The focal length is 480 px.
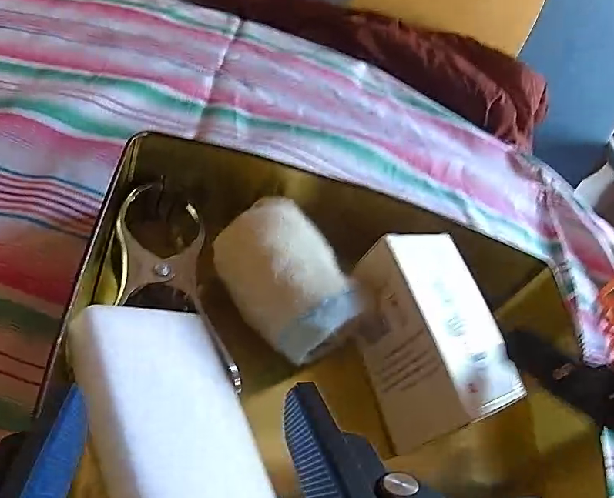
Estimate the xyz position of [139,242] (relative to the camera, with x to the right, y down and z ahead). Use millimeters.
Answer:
(-75, -3, 202)

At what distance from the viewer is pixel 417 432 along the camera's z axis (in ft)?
0.670

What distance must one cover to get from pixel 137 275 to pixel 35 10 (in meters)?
0.280

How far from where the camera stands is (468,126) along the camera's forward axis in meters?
0.462

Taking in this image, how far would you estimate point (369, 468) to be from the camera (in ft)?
0.285

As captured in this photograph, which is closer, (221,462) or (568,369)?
(221,462)

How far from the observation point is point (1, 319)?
0.165 metres

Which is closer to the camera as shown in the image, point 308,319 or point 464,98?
point 308,319

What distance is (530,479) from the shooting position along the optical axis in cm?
23.9

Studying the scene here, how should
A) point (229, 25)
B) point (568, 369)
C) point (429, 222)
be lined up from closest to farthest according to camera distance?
point (568, 369)
point (429, 222)
point (229, 25)

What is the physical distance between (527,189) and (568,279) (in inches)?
4.09

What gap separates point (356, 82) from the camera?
0.419 m

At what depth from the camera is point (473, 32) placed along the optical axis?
0.862 m

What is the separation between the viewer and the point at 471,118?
61.4cm

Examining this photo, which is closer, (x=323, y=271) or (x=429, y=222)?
(x=323, y=271)

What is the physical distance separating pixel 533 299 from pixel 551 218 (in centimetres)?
18.8

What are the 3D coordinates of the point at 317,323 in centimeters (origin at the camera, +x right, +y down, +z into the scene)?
(0.4, 3.0, 18.8)

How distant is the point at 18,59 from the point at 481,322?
1.075 feet

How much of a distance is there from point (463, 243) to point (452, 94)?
16.59 inches

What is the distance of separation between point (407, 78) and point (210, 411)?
0.588 metres

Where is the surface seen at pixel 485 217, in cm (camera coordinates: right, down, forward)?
(15.0, -2.6, 37.4)

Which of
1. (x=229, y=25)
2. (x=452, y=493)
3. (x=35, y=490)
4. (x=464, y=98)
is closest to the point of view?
(x=35, y=490)

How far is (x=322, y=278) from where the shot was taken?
19.9 cm
